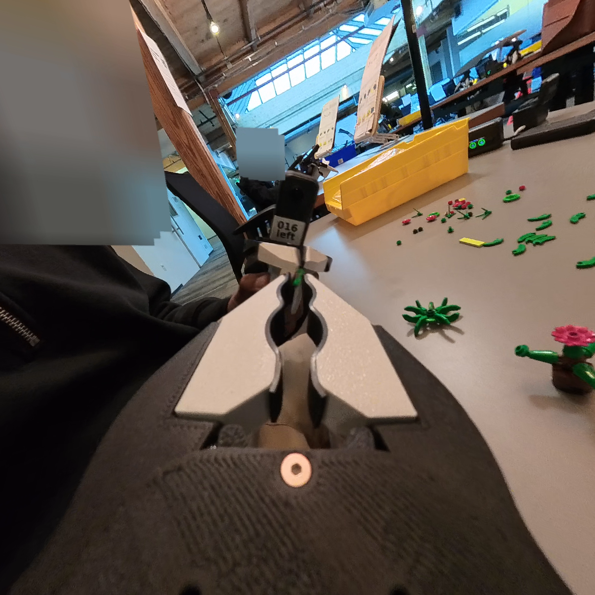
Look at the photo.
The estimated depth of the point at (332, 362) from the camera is 0.078 m.
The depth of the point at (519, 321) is 0.187 m.
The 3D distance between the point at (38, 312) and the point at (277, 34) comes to 6.933 m.
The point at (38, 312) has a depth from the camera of 0.191 m.
